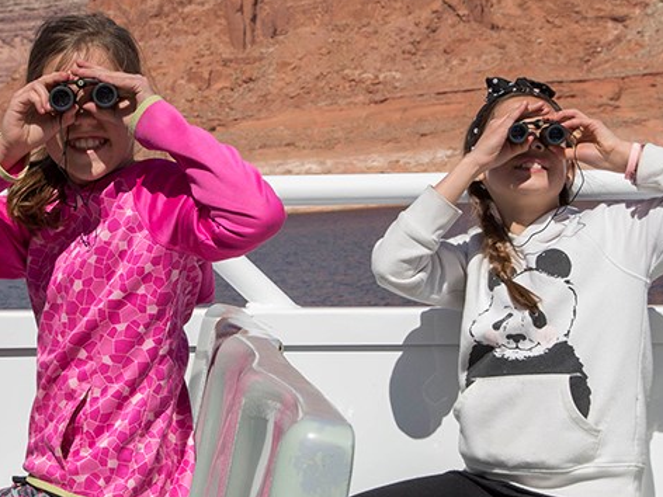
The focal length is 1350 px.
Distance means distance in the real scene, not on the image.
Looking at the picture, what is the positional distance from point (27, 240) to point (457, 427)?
904 millimetres

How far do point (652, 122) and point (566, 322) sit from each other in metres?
65.8

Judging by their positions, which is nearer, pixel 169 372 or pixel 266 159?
pixel 169 372

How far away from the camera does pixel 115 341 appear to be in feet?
7.08

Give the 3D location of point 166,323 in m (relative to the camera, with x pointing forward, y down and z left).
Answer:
(2.20, 0.12, 0.27)

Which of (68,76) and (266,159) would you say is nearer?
(68,76)

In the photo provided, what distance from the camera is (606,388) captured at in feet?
7.58

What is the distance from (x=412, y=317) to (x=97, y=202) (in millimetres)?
674

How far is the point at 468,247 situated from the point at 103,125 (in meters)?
0.73

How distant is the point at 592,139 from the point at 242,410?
1.23 m

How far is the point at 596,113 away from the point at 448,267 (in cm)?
6416

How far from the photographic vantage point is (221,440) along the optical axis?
67.7 inches

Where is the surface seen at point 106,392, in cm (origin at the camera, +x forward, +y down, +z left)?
(212, 23, 36)

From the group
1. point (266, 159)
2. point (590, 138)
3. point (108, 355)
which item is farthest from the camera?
point (266, 159)

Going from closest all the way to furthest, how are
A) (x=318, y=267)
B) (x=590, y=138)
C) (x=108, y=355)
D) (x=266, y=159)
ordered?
1. (x=108, y=355)
2. (x=590, y=138)
3. (x=318, y=267)
4. (x=266, y=159)

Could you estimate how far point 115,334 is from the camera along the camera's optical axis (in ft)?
7.10

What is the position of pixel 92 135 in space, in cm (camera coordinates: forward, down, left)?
(227, -19, 41)

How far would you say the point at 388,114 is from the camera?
7417 cm

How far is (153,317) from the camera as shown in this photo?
7.18ft

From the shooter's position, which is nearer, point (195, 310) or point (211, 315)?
point (211, 315)

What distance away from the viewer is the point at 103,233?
2.22 meters

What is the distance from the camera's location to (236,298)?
9.54 metres

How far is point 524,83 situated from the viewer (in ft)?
8.52
